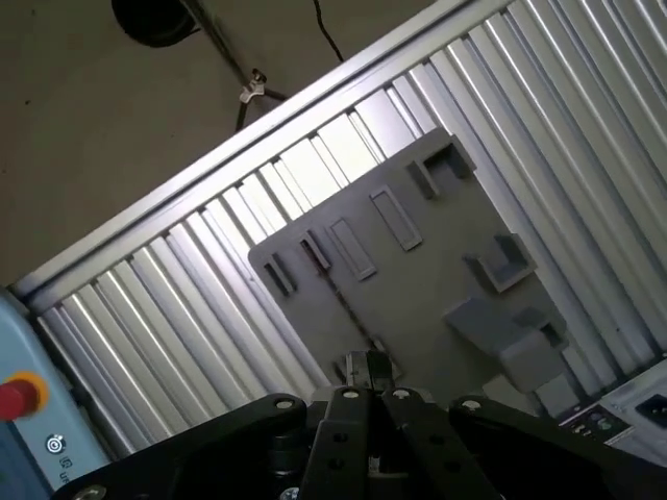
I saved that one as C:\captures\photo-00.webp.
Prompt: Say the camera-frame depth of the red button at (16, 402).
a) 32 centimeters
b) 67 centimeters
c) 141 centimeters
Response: a

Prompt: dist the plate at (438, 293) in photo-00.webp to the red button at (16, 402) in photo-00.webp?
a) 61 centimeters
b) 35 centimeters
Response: b

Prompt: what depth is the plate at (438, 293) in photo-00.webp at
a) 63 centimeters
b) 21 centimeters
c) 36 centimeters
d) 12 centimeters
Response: c

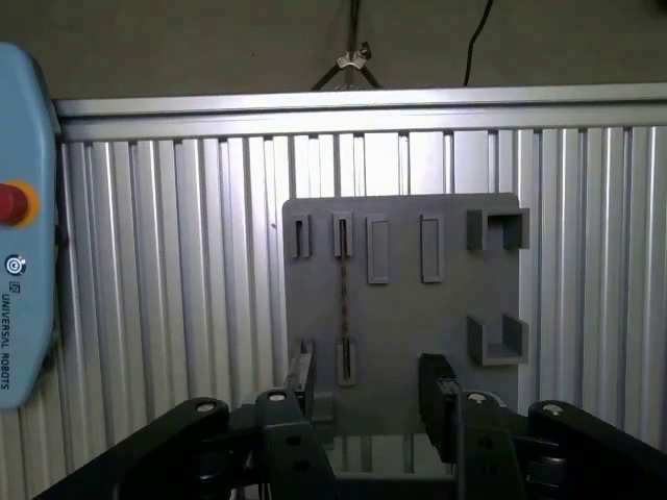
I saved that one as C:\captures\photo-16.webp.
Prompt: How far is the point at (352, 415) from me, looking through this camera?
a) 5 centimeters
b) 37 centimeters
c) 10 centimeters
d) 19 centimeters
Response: b

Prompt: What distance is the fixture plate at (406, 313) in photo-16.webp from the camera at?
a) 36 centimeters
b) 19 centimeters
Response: a

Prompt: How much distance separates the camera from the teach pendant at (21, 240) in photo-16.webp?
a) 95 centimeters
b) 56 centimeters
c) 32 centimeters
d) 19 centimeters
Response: c

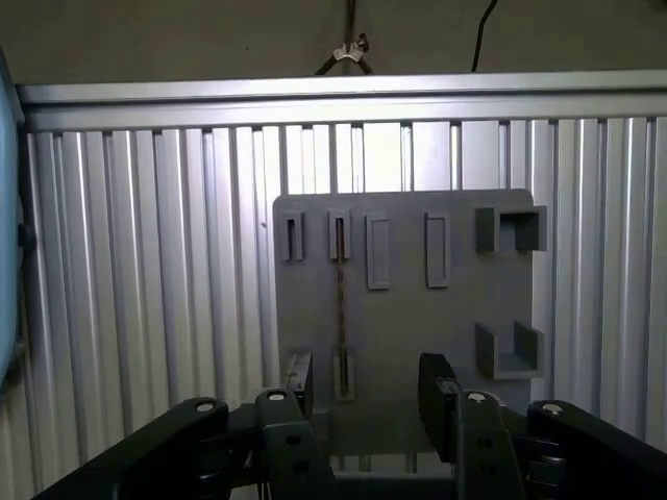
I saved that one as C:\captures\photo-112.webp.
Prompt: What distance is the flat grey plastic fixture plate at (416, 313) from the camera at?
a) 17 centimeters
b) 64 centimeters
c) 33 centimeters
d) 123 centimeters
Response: c

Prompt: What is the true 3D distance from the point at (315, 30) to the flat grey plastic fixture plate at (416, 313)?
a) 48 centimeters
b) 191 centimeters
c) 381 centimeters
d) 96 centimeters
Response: d

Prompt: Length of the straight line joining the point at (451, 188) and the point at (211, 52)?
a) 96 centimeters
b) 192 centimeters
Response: a

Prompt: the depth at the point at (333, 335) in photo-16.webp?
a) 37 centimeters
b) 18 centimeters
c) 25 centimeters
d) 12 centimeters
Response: a

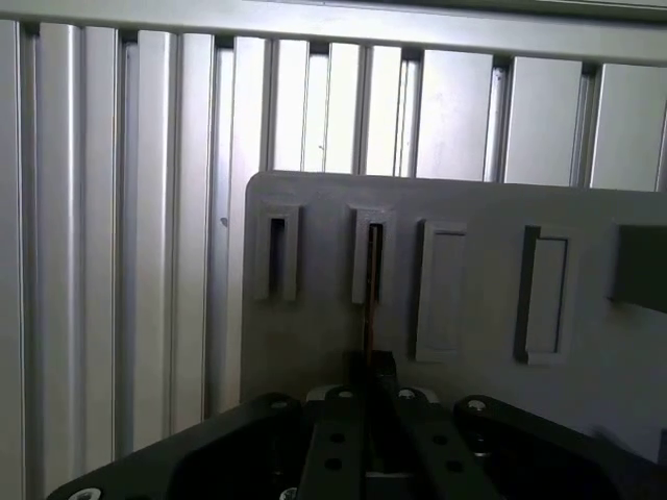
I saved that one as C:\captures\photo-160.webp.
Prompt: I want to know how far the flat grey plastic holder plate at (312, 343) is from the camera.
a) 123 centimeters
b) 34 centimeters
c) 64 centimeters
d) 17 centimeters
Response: d

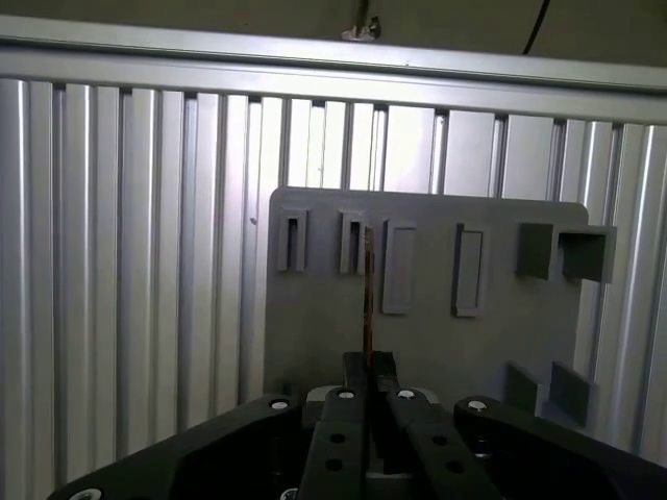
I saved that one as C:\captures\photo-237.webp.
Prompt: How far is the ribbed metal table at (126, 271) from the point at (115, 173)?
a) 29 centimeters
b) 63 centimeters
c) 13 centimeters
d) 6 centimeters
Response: d

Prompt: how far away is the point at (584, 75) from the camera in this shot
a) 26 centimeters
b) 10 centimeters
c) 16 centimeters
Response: a

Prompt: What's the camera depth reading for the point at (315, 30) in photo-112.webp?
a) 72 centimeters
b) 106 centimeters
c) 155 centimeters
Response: b

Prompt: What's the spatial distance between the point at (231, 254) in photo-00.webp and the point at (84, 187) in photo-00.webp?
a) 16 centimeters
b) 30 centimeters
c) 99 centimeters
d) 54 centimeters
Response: c

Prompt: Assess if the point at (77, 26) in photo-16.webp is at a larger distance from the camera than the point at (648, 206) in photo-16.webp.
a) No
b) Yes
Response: b

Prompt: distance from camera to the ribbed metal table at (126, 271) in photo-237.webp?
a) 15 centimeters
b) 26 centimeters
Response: b

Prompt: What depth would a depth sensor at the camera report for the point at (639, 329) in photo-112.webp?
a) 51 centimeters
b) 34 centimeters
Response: b

